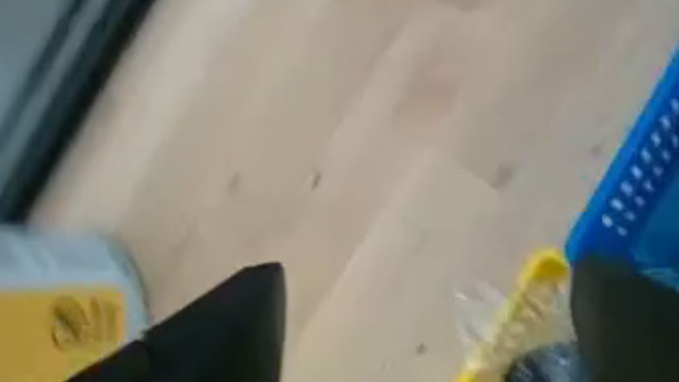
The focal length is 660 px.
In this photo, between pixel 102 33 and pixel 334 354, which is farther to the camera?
pixel 102 33

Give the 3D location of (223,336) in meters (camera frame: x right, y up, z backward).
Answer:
(-0.013, -0.017, -0.076)

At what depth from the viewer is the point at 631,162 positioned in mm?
228

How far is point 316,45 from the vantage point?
1.164ft

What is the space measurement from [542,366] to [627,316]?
16.0 centimetres

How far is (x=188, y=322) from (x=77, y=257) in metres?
0.31

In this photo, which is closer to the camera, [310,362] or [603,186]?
[603,186]

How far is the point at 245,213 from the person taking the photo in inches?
14.39

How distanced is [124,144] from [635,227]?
299 mm

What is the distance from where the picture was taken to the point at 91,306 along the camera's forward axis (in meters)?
0.35

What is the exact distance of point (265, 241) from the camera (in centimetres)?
35.8

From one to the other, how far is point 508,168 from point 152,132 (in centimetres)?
21.9

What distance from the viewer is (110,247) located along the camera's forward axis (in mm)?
394

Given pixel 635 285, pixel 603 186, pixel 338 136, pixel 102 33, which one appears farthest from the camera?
pixel 102 33

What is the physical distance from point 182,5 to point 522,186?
0.776ft

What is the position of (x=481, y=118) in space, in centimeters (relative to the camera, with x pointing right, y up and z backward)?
(6.8, 3.5, -30.9)

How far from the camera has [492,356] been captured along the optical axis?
242 millimetres

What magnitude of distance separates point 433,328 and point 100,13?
0.909ft

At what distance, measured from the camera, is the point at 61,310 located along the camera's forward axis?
0.34m

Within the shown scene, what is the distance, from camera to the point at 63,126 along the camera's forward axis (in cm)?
41.9

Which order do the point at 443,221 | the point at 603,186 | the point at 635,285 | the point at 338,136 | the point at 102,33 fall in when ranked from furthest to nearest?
1. the point at 102,33
2. the point at 338,136
3. the point at 443,221
4. the point at 603,186
5. the point at 635,285

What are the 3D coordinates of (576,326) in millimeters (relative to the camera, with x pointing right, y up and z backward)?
(38, -22, -104)
